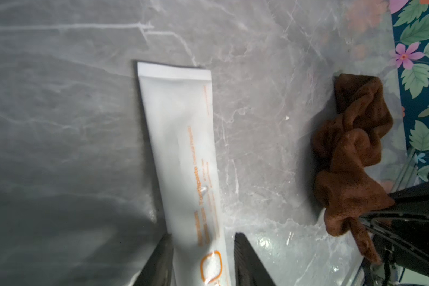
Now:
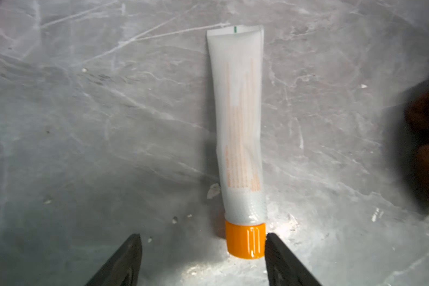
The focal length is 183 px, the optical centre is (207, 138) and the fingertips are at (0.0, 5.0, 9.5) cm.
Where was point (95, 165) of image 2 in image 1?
out of view
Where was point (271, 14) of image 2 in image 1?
[208, 23]
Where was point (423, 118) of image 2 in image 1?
[323, 148]
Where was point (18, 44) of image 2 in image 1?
out of view
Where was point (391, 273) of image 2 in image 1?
[295, 282]
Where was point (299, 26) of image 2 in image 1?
[238, 45]
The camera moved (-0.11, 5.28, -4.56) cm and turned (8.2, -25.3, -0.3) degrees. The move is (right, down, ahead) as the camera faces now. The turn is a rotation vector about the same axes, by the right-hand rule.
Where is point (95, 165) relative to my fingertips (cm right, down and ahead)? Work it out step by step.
Same point in image 1: out of view, so can't triangulate
Depth by eye ≈ 13.7 cm
Right of the camera ≈ -8.5 cm
Down from the camera ≈ 1.9 cm
From the fingertips = (right, down, depth) - fingertips = (-8.5, 1.9, 13.7) - (0.0, 5.0, 9.5) = (-8.5, -3.1, 4.2) cm
Is that point where the fingertips would close? no
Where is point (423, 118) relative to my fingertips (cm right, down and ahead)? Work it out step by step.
Same point in image 1: (323, 148)
Lens distortion: small
Corrected for the turn = (323, 148) rotated by (-8.2, 25.3, 0.3) degrees = (503, 190)
Parallax in x = 503 - 423 = 80 px
Pixels from centre = 503 - 207 = 296 px
Depth = (focal length × move right - pixels from centre × move ahead) / parallax = (183 × (-0.11) - 296 × (-4.56)) / 80 = (-20.13 - (-1349.76)) / 80 = 1329.63 / 80 = 16.6 cm
Right of the camera ≈ 19.8 cm
Down from the camera ≈ -1.8 cm
From the fingertips = (right, down, depth) - fingertips = (19.8, -1.8, 16.6) - (0.0, 5.0, 9.5) = (19.8, -6.8, 7.1) cm
Is that point where the fingertips would close? no
